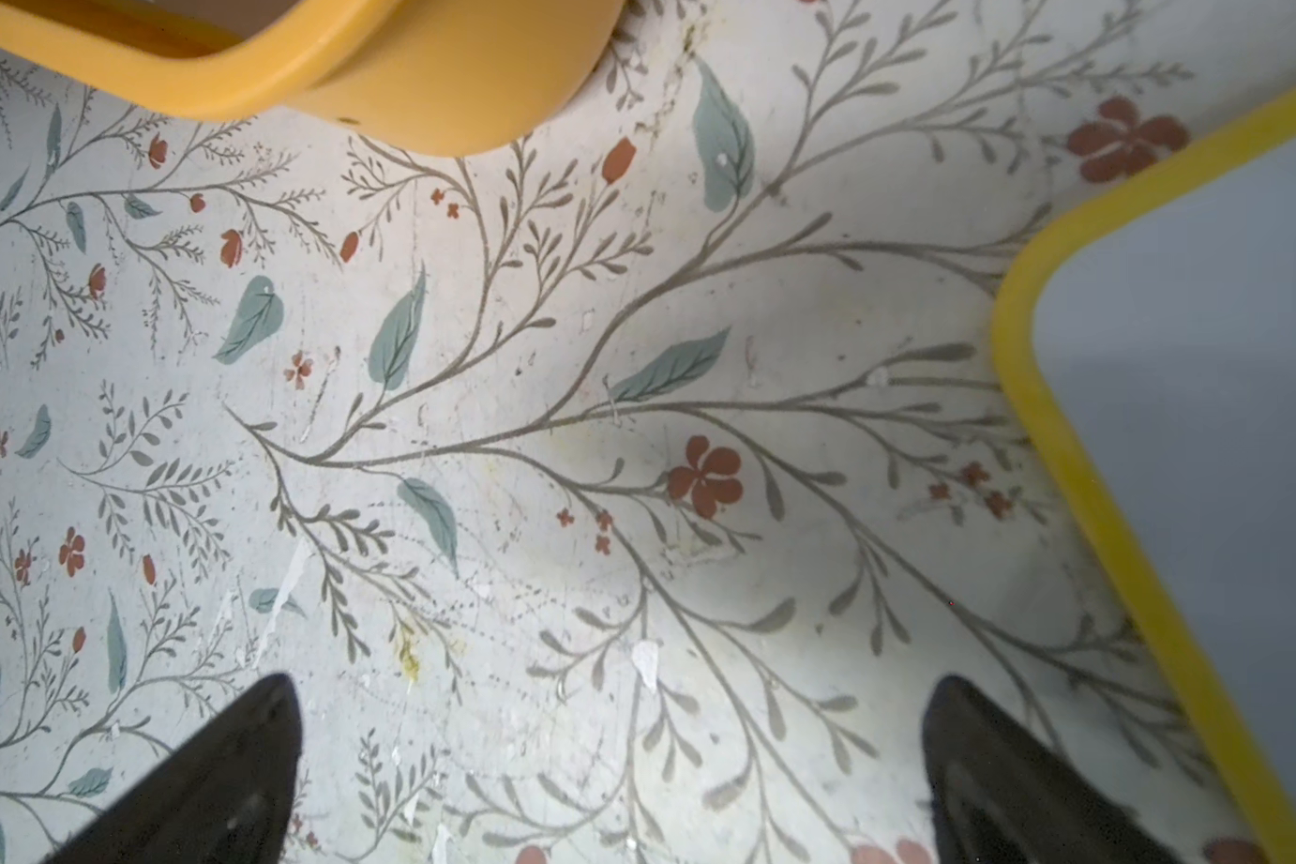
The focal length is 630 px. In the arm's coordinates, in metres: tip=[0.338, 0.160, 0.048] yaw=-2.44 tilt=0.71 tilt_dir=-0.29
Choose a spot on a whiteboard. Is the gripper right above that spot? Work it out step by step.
Whiteboard: at (1294, 339)
Spot straight below the gripper: (703, 639)
Gap right in the image ≈ 0.094 m
Gap up in the image ≈ 0.054 m
Image right, in the arm's axes = (cos(yaw), sin(yaw)) = (cos(-2.44), sin(-2.44)) = (-0.764, -0.645)
Image up, in the arm's axes = (-sin(yaw), cos(yaw)) = (0.645, -0.764)
Move = gap right × image right + gap up × image up = 0.094 × (-0.764, -0.645) + 0.054 × (0.645, -0.764) = (-0.037, -0.102) m
New position = tip + move = (0.338, 0.160) + (-0.037, -0.102) = (0.301, 0.058) m
Distance to move = √((-0.037)² + (-0.102)²) = 0.109 m
Lined up (within 0.02 m)? 0.109 ≥ 0.02, so no
